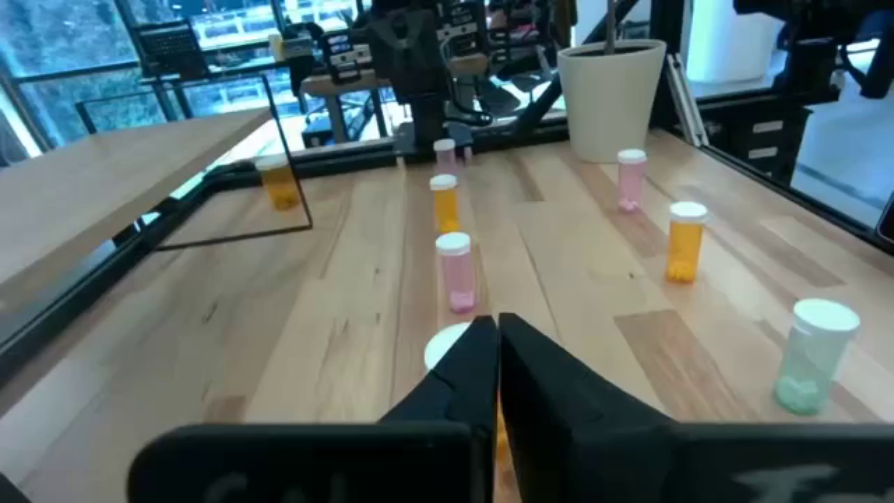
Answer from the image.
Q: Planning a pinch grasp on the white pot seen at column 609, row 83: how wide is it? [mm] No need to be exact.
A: ~110 mm
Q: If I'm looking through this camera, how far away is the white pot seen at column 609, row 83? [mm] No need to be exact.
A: ~559 mm
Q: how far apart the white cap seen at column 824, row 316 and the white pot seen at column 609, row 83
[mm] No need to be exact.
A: ~415 mm
